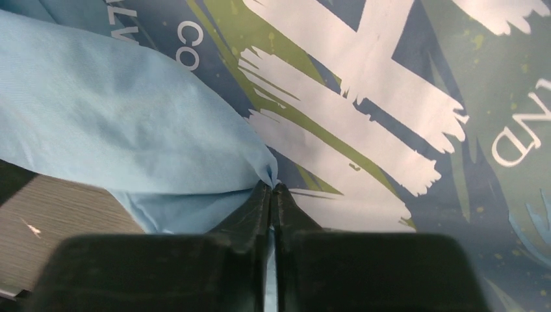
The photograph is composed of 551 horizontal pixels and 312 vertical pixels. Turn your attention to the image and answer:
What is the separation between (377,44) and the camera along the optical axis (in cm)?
11.8

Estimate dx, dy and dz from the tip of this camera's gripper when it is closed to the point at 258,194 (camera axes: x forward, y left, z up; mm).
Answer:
(-29, 5, 1)

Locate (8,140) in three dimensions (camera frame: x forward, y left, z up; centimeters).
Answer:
(15.2, 14.7, 0.9)

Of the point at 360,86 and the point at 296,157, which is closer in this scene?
the point at 360,86

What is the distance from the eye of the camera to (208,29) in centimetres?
13.1

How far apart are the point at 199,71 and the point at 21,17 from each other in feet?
0.261

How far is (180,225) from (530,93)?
169mm

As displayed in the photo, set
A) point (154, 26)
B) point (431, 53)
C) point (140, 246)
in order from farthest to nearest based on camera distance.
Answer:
1. point (154, 26)
2. point (431, 53)
3. point (140, 246)

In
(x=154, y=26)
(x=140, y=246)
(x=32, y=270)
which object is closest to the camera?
(x=140, y=246)

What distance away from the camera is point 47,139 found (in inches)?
5.75

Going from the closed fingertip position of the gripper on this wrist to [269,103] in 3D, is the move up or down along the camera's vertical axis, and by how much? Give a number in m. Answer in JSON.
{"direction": "up", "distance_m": 0.043}

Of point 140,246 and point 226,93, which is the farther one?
point 226,93

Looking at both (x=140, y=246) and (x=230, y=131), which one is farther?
(x=230, y=131)

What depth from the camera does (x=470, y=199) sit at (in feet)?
0.459

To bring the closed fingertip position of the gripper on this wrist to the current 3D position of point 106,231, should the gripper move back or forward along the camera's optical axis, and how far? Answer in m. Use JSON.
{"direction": "forward", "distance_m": 0.067}

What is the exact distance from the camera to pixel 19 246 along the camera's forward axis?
25.6 cm

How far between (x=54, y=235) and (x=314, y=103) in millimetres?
247

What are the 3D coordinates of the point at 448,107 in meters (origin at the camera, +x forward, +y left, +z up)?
(0.123, -0.075, 0.022)

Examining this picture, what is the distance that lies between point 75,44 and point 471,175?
0.638 feet

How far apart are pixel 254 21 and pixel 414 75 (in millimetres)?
74

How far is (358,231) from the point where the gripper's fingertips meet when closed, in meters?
0.062

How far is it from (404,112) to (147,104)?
120 mm

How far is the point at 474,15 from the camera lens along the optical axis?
0.345 feet

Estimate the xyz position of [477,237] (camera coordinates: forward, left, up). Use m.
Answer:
(0.149, -0.107, -0.043)

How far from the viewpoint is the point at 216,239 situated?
3.5 cm

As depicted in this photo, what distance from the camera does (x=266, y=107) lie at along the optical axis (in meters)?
0.142

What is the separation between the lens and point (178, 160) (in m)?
0.142
